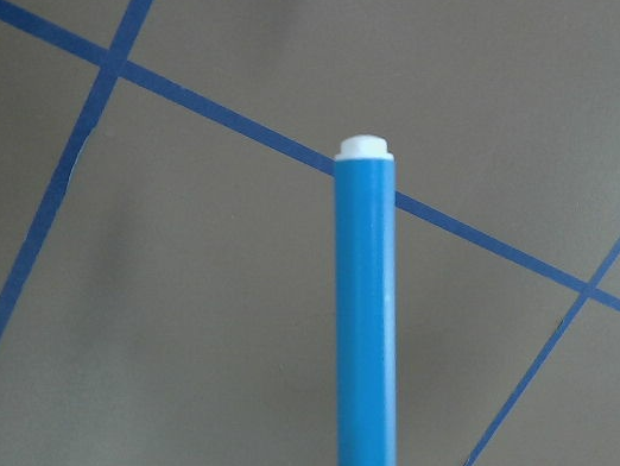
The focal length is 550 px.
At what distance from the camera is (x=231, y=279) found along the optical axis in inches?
14.33

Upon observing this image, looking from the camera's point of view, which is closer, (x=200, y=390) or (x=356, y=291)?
(x=356, y=291)

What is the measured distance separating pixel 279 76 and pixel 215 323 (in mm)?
170

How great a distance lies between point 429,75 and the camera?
34.2cm

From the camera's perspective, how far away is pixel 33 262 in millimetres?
324

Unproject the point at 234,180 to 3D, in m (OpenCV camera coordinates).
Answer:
(-0.046, -0.033, 0.336)

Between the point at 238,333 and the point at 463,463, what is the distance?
26.8 cm

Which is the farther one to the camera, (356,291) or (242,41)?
(242,41)

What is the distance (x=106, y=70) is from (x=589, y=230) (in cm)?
36.9

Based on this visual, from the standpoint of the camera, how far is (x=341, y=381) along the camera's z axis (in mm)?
132

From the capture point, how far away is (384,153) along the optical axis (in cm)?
12.5

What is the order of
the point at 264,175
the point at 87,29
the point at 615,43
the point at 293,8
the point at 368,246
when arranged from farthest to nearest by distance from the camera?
1. the point at 615,43
2. the point at 264,175
3. the point at 293,8
4. the point at 87,29
5. the point at 368,246

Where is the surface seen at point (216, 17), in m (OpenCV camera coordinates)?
(-0.051, -0.118, 0.295)

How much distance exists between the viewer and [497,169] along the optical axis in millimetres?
385

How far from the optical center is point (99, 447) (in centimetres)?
39.1

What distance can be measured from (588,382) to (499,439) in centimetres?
9.8

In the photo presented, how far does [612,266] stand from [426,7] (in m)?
0.279

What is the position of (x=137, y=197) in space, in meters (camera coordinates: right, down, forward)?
(-0.102, -0.021, 0.325)

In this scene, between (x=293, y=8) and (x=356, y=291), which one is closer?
(x=356, y=291)

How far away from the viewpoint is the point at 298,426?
1.424ft

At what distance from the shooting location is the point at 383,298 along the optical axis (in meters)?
0.126

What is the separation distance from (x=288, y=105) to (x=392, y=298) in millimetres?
219

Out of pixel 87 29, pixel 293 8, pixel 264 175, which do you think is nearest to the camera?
pixel 87 29
